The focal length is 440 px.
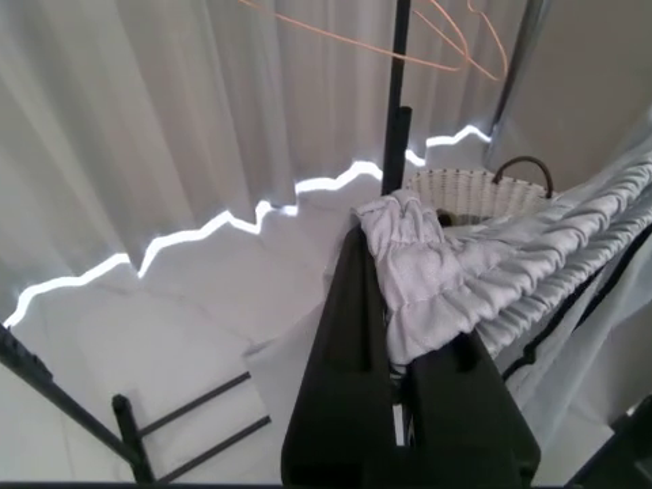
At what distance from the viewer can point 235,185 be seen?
154.5 centimetres

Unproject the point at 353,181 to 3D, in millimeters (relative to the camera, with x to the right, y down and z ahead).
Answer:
(121, -260, 1828)

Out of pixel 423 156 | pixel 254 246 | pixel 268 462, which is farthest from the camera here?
pixel 423 156

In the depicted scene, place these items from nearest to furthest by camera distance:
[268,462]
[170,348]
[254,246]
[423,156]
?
[268,462] < [170,348] < [254,246] < [423,156]

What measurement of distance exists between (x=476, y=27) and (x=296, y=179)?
34.89 inches

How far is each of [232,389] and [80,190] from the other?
72.0 cm

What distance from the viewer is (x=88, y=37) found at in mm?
1069

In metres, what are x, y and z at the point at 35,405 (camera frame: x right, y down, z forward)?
(-0.788, 0.439, 1.221)

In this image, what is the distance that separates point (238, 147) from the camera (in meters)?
1.450

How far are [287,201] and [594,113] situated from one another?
3.693ft

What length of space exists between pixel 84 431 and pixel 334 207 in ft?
3.547

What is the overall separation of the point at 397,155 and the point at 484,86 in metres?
1.279

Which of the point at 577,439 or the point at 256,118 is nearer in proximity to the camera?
the point at 577,439

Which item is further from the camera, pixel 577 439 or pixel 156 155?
pixel 156 155

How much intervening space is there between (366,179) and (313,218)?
1.012ft

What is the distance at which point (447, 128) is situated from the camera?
1.956 m

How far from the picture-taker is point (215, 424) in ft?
3.853

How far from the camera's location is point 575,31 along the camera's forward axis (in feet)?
4.691

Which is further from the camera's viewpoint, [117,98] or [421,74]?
[421,74]

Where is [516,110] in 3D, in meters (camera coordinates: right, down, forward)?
(0.763, -0.532, 1.719)

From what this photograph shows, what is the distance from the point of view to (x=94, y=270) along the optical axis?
1498 mm

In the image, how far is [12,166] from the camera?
1.169 m

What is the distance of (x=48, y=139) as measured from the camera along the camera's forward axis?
46.05 inches
